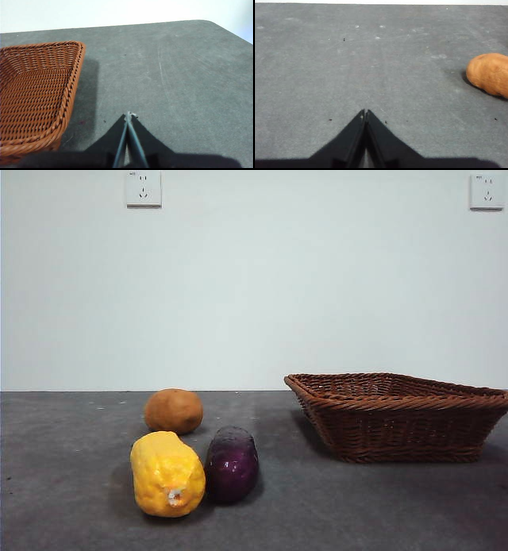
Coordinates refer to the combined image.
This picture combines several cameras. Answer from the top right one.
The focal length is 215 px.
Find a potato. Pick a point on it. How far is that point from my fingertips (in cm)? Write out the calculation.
Where the fingertips would meet: at (364, 116), depth: about 13.3 cm
Potato: at (491, 75), depth: about 30.7 cm
Forward = object depth - fingertip depth = 30.7 - 13.3 = 17.4 cm
Right of the fingertips: about 17.9 cm
Down from the fingertips: about -2.4 cm
Total distance = sqrt(forward^2 + right^2 + down^2) = sqrt(17.4^2 + 17.9^2 + (-2.4)^2) = 25.1 cm
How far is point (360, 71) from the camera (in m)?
0.374
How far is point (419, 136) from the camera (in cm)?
25.6
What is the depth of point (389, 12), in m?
0.650
